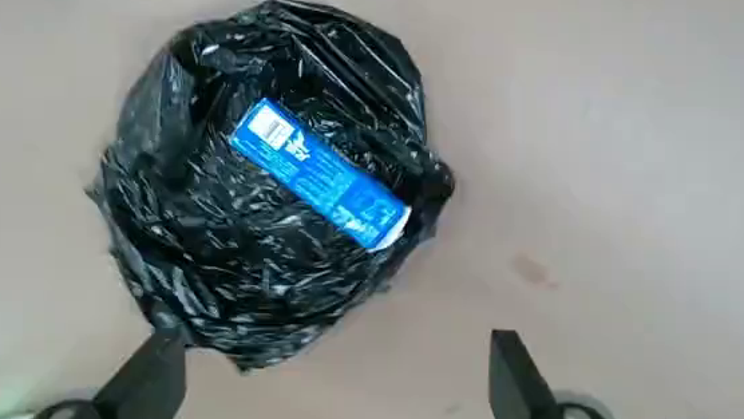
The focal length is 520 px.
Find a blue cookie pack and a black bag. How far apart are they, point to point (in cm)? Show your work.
Blue cookie pack: at (323, 174), depth ≈ 48.9 cm
Black bag: at (205, 228), depth ≈ 56.3 cm
Offset across the image ≈ 14.7 cm
Depth offset = 56.3 - 48.9 = 7.4 cm
Distance = sqrt(offset across the image^2 + depth offset^2) = sqrt(14.7^2 + 7.4^2) = 16.5 cm
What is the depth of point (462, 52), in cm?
52.6
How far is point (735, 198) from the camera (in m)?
0.57
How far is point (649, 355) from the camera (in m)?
0.63
